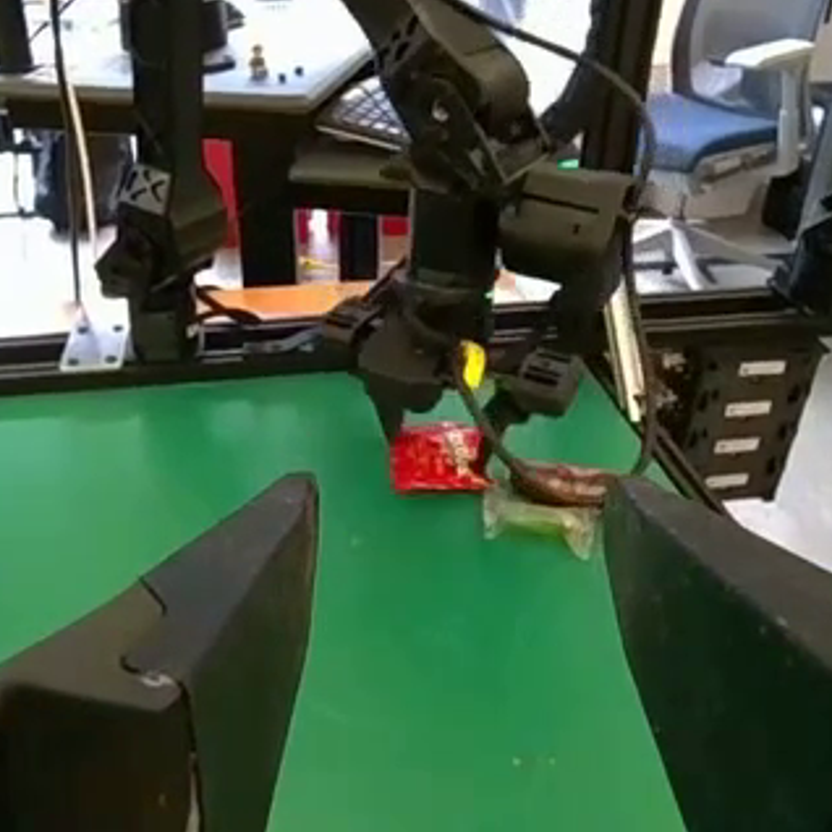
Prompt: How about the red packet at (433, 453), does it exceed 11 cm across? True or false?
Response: False

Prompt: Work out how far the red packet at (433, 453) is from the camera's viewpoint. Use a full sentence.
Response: The estimated depth of the red packet at (433, 453) from the camera is 59.2 cm.

